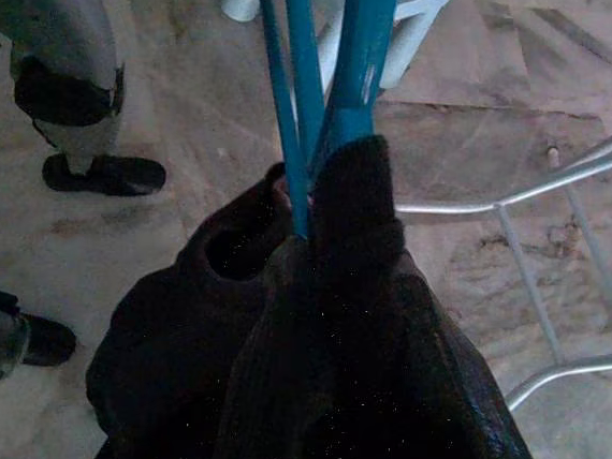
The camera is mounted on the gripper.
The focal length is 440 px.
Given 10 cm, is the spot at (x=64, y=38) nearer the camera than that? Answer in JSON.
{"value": false}
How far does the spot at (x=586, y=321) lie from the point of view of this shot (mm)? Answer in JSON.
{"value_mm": 997}
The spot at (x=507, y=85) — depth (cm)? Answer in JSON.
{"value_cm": 113.0}
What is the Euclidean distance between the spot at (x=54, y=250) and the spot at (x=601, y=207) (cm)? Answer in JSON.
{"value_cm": 125.0}
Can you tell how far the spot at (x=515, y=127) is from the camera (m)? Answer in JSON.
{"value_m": 1.098}
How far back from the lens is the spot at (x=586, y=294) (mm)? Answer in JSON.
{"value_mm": 1019}
